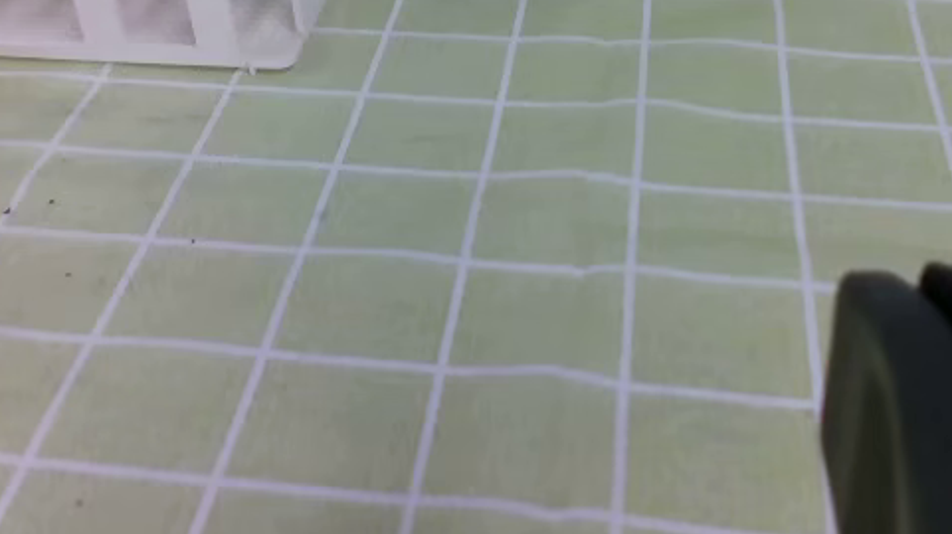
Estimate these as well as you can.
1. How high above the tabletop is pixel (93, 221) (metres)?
approx. 0.000 meters
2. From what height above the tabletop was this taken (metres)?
approx. 0.238 meters
